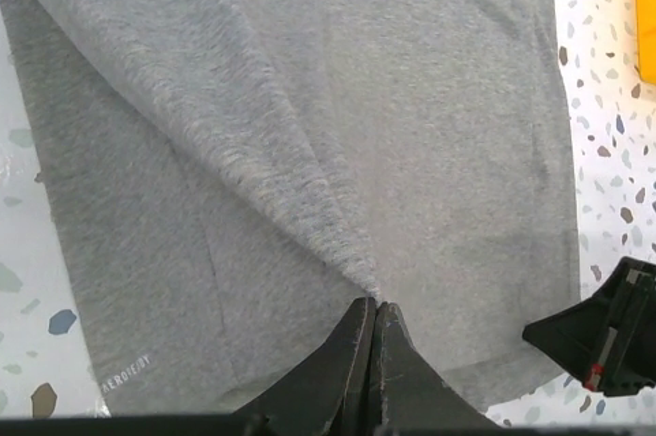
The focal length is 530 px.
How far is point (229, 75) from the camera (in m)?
0.33
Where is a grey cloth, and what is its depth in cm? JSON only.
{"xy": [213, 55], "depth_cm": 33.0}
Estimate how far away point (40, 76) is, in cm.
31.1
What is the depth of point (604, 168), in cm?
56.1
